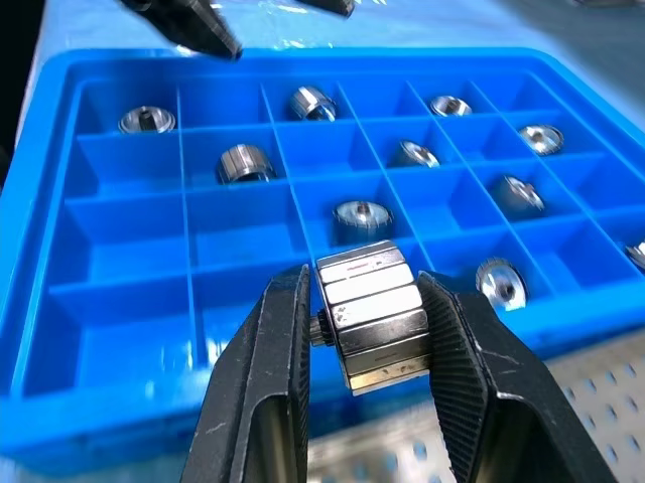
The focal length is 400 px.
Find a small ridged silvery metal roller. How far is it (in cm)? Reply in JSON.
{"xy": [243, 163], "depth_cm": 21.4}
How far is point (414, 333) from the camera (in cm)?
8.6
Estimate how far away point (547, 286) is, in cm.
18.0
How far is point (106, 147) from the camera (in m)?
0.21
